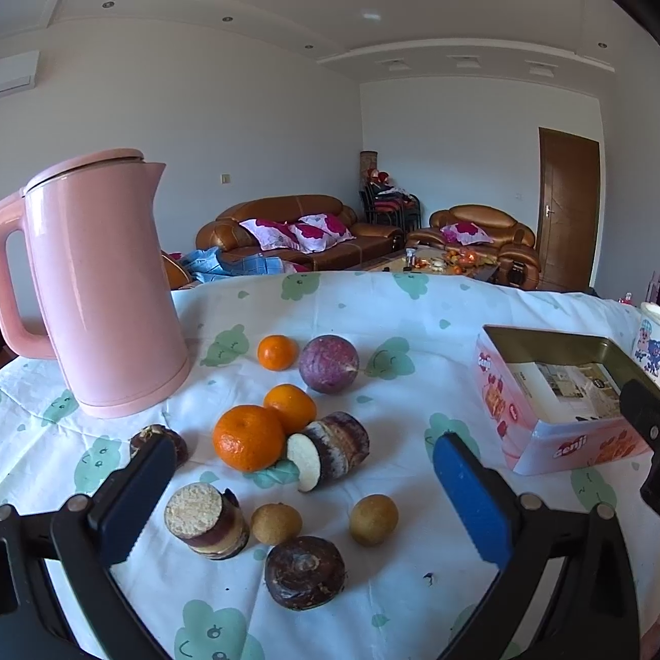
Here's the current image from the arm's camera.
Input: Would the tall pink kettle have to move leftward in the picture to reach its centre?
a) no b) yes
Output: a
Input: If objects were handed over in order from the top of the image to the bottom, which of the purple round fruit at (327, 363) or the tall pink kettle would be handed over last?
a) the tall pink kettle b) the purple round fruit
Output: b
Input: Would you need to subtract from the tall pink kettle's x-coordinate to reach the centre's x?
a) no b) yes
Output: a
